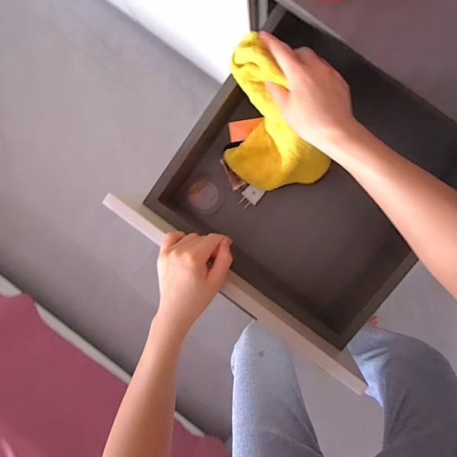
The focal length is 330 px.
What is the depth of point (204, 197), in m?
0.567
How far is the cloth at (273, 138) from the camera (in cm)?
46.4
